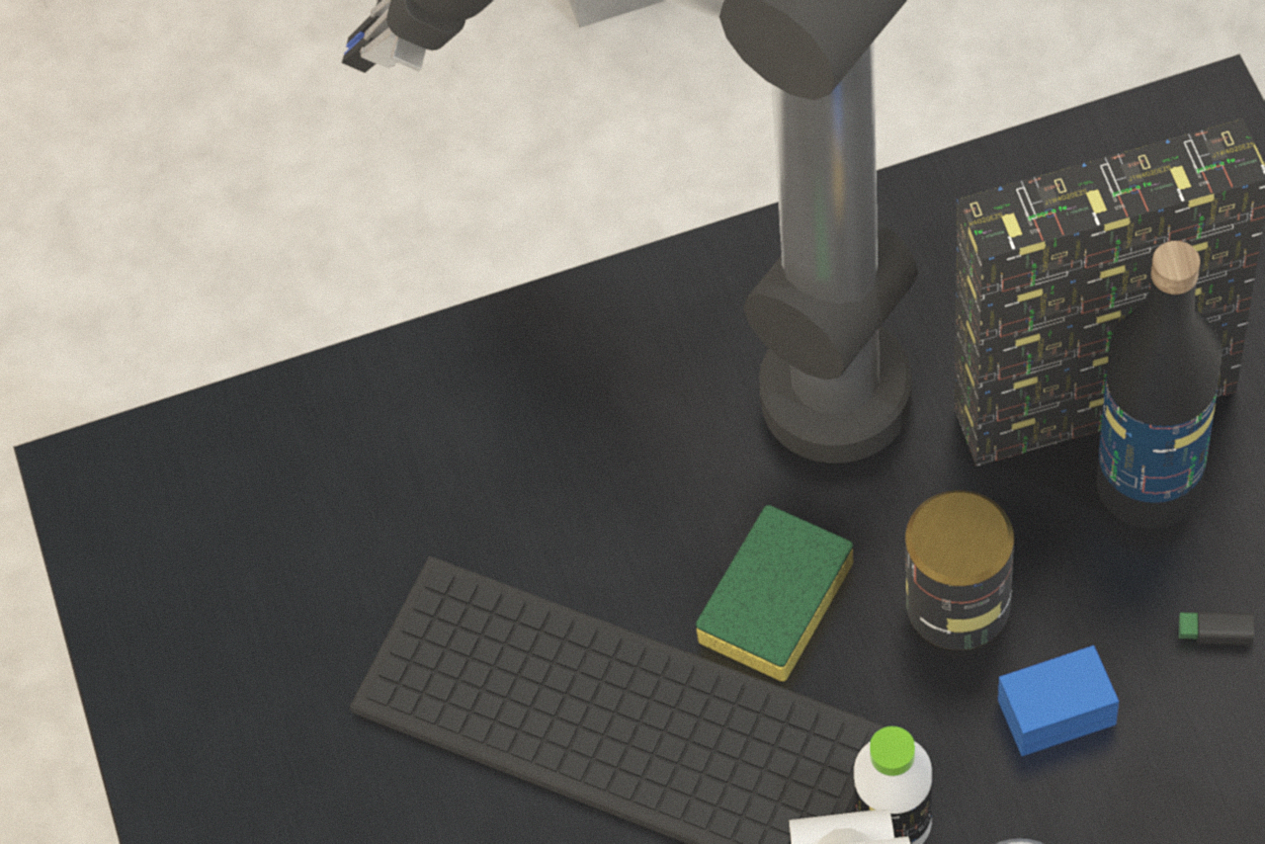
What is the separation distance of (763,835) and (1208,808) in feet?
1.00

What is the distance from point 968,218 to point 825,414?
10.57 inches

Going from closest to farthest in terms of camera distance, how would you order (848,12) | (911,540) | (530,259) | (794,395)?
(848,12) → (911,540) → (794,395) → (530,259)

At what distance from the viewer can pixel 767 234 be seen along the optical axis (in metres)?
2.52

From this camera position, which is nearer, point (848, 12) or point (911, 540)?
point (848, 12)

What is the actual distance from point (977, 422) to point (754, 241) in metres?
0.27

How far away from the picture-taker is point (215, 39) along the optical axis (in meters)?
3.72

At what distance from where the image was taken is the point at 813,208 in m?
2.16

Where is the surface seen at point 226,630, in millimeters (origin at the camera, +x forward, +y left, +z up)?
(2390, 295, -151)

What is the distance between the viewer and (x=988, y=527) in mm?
2259

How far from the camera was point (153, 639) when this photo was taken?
239.1cm

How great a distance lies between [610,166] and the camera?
3.59 metres

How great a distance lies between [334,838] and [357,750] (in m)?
0.07

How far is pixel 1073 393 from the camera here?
235.4 centimetres

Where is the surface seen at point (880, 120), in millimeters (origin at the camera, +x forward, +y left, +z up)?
(3594, -270, 330)

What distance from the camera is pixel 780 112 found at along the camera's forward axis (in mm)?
2092

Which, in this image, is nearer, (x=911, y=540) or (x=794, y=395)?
(x=911, y=540)
